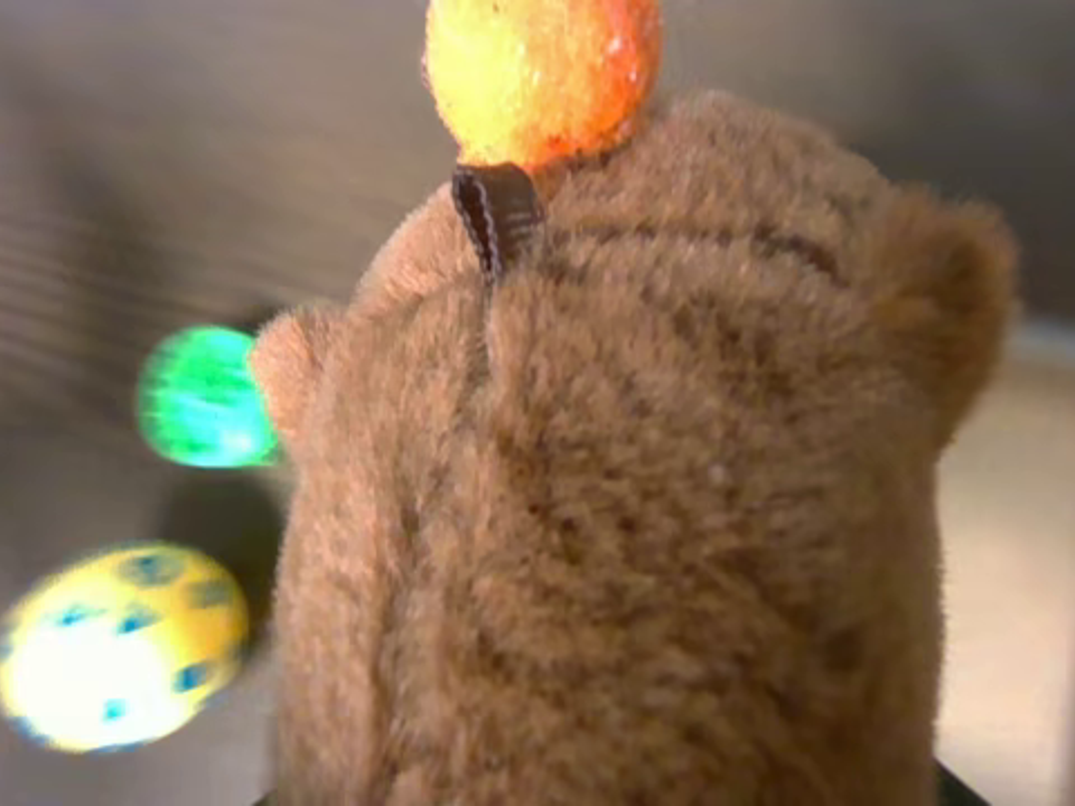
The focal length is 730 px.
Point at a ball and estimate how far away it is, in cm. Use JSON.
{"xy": [122, 641], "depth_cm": 21.8}
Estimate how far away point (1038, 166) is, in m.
0.240
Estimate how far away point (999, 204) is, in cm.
24.1
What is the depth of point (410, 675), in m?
0.063
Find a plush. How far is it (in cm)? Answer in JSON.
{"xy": [623, 401], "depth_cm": 7.2}
